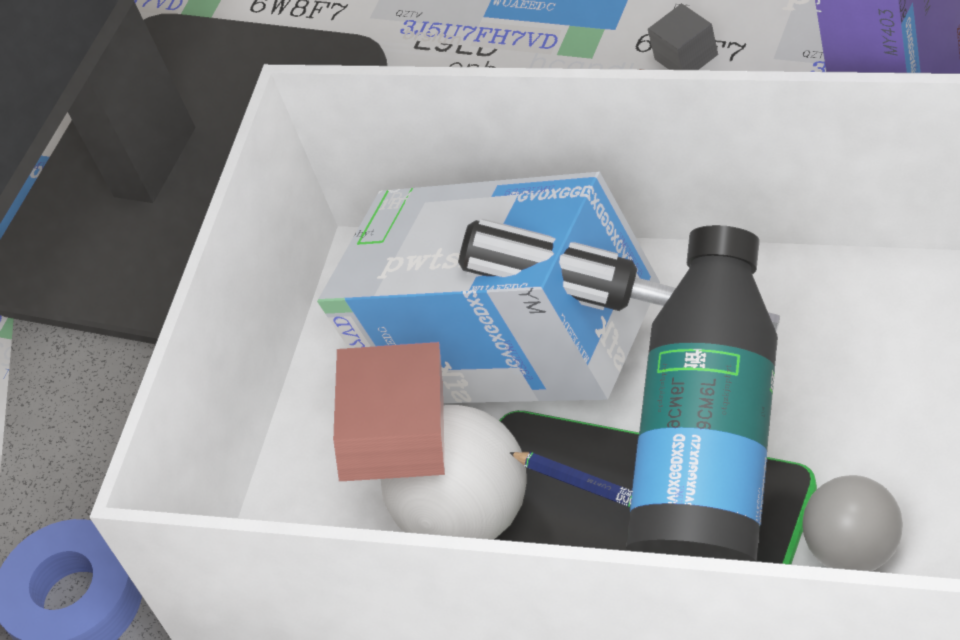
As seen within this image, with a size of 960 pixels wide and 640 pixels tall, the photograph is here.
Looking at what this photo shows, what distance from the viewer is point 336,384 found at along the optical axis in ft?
3.211

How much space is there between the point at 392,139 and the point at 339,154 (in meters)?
0.034

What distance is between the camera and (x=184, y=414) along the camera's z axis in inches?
39.98

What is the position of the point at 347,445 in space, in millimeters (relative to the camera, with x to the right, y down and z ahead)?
(-56, 53, 951)

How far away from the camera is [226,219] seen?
1.048 meters

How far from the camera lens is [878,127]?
1018 millimetres

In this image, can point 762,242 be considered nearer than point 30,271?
Yes

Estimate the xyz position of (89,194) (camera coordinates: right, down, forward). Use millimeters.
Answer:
(-213, -68, 1224)

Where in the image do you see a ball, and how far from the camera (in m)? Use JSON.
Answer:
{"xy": [852, 524], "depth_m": 0.950}

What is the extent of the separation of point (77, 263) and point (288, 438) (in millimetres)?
177

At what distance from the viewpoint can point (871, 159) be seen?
1.037m

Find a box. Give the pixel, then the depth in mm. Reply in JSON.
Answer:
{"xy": [490, 314], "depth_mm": 1003}

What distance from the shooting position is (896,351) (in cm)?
104.7

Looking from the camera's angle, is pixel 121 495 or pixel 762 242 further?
pixel 762 242

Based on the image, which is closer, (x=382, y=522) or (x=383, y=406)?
(x=383, y=406)

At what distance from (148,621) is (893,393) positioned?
363 millimetres

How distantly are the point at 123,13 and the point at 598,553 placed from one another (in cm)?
42.3

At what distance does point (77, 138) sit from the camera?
125.3cm

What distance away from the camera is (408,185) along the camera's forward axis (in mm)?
1134
